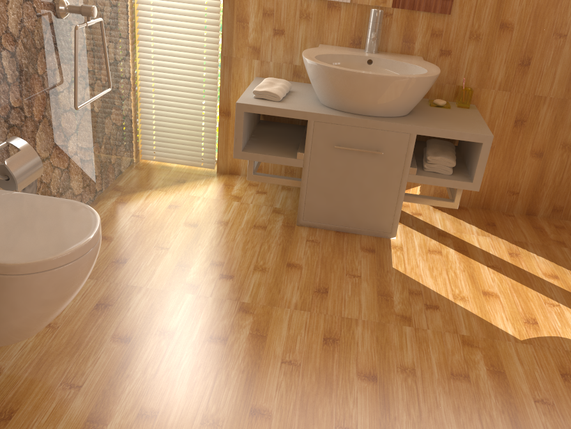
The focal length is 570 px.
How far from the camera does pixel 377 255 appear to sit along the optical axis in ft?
8.41

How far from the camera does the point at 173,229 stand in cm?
261

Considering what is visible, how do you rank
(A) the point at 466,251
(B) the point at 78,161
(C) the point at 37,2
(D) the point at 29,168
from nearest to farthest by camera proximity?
(D) the point at 29,168 → (C) the point at 37,2 → (B) the point at 78,161 → (A) the point at 466,251

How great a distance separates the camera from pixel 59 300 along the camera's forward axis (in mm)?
1504

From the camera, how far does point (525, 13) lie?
2.65 meters

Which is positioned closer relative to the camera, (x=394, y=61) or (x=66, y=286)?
(x=66, y=286)

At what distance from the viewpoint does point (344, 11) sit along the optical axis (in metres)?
2.75

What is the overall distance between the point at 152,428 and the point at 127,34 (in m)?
1.98

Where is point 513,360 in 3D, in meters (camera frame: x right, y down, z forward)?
(0.81, 0.52, 2.00)

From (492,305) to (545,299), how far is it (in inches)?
10.3

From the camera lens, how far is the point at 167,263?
2.36 meters

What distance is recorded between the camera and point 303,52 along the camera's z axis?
2611 millimetres

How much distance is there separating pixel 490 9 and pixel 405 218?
42.8 inches

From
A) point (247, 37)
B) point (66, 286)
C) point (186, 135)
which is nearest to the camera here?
point (66, 286)

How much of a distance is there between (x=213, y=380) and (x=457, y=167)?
1566 mm

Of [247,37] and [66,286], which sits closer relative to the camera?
[66,286]

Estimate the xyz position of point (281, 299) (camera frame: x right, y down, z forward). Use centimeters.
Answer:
(-2, 33, 220)

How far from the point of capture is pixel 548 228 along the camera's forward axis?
2.97m

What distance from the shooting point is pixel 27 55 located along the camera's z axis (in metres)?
2.00

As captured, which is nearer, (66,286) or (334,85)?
(66,286)

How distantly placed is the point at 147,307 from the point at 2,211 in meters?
0.67

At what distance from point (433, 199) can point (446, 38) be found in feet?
2.64

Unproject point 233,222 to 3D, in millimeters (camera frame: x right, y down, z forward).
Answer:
(-249, 40, 2718)
